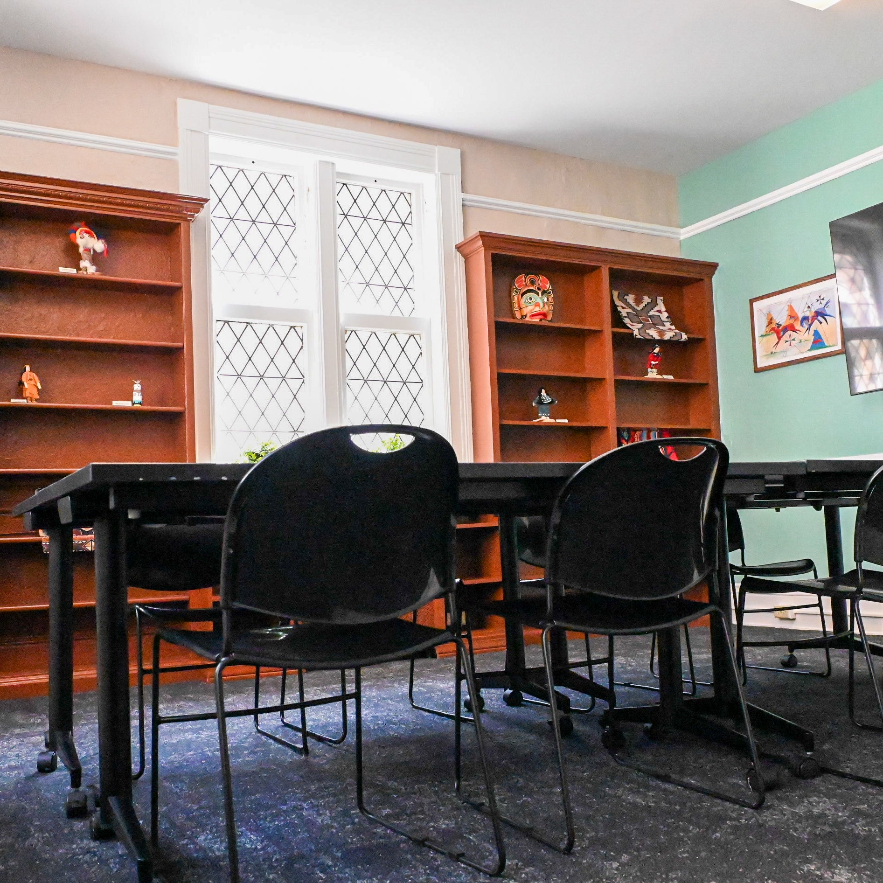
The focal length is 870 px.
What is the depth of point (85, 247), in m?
4.082
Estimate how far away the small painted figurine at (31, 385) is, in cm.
392.8
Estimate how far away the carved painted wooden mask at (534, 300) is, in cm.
528.1
